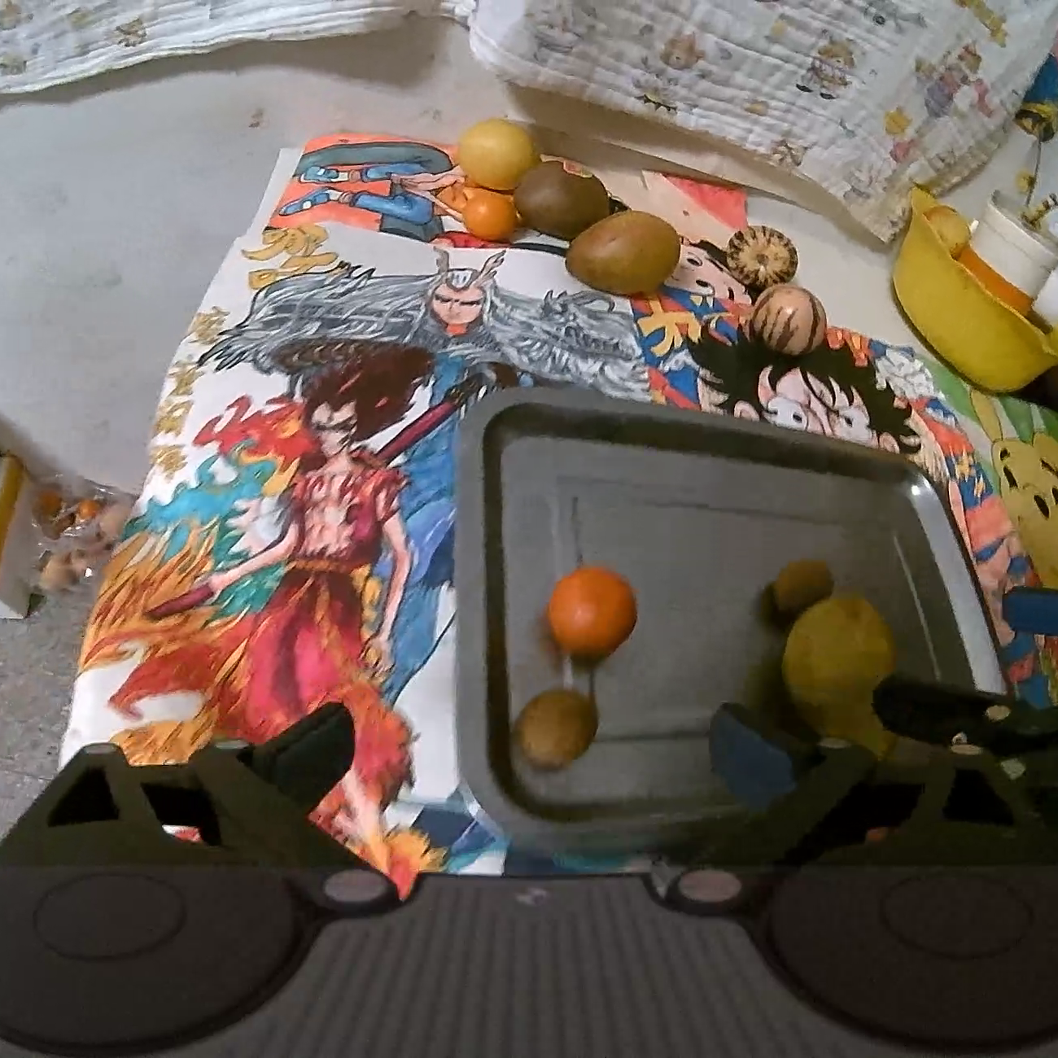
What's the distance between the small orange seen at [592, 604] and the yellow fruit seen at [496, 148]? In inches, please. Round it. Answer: 13 in
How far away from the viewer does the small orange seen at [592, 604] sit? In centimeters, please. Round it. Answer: 22 cm
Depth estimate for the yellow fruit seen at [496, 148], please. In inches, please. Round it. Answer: 14 in
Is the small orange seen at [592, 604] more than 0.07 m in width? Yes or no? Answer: No
